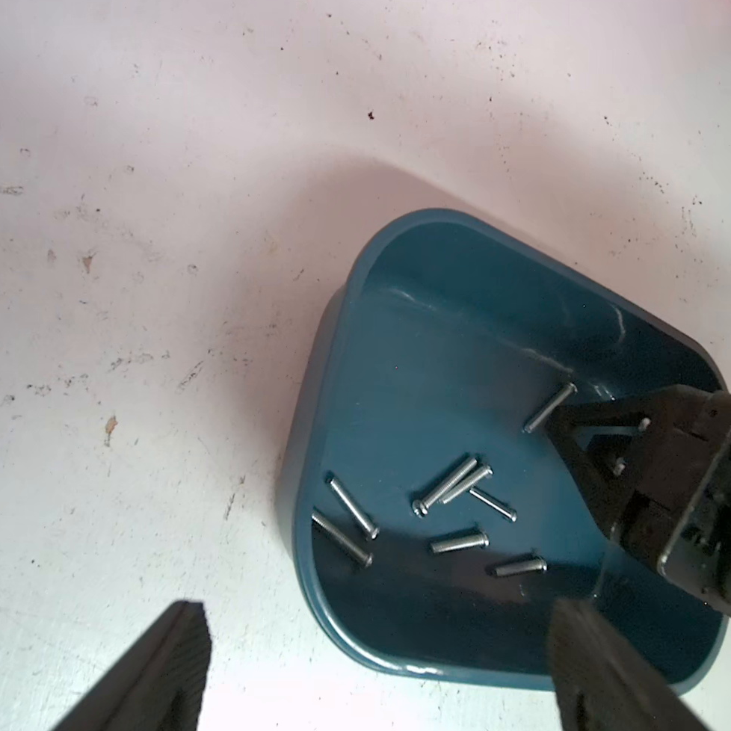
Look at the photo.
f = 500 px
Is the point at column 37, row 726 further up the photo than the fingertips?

no

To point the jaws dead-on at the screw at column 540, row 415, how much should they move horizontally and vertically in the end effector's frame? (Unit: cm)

9.8 cm to the right; 7.9 cm down

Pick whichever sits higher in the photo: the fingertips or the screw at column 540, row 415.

the screw at column 540, row 415

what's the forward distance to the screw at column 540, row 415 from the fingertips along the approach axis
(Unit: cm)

18.5 cm

